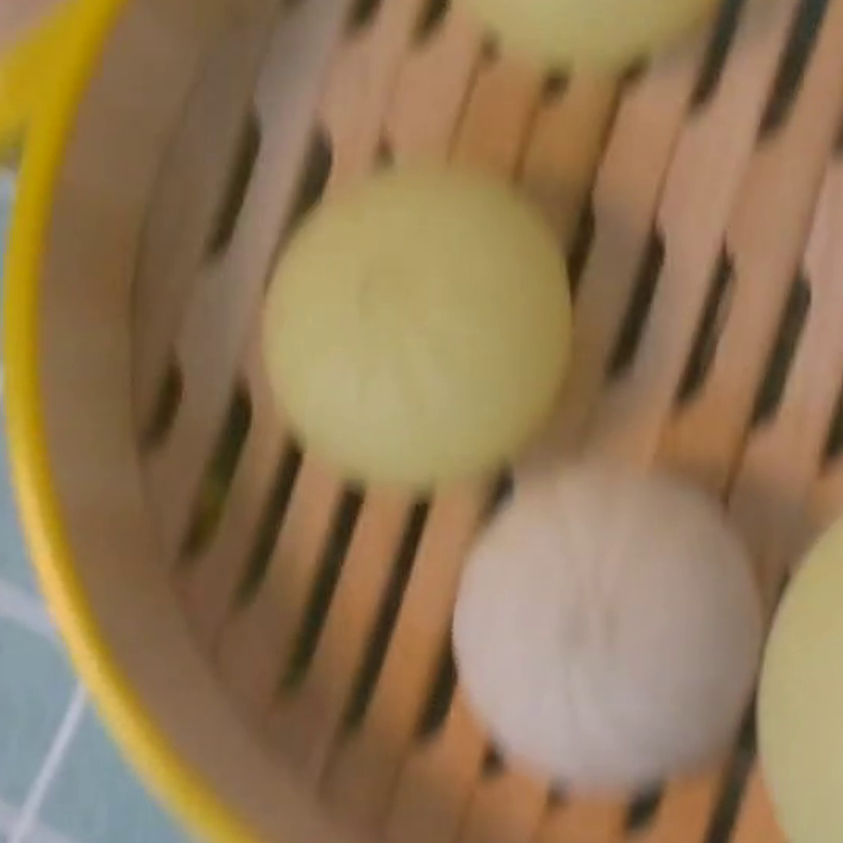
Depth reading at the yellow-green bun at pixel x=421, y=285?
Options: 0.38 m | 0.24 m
0.24 m
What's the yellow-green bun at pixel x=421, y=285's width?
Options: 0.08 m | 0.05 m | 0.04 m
0.05 m
